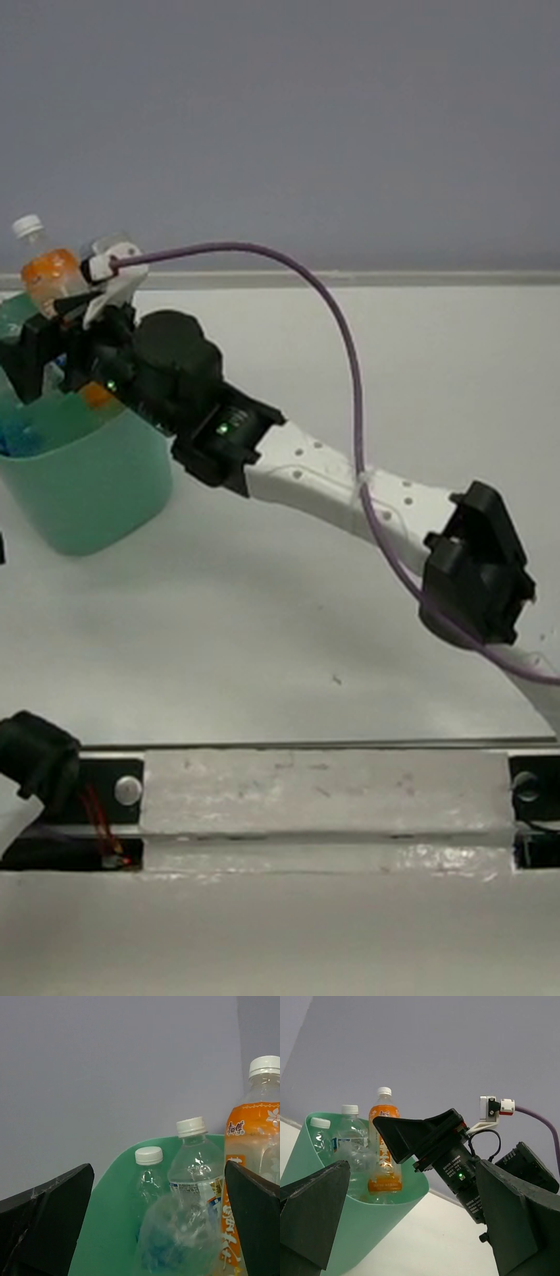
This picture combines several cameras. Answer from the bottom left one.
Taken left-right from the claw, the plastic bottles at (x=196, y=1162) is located 35 millimeters right.
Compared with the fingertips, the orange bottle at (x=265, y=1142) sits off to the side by 76 millimeters right.
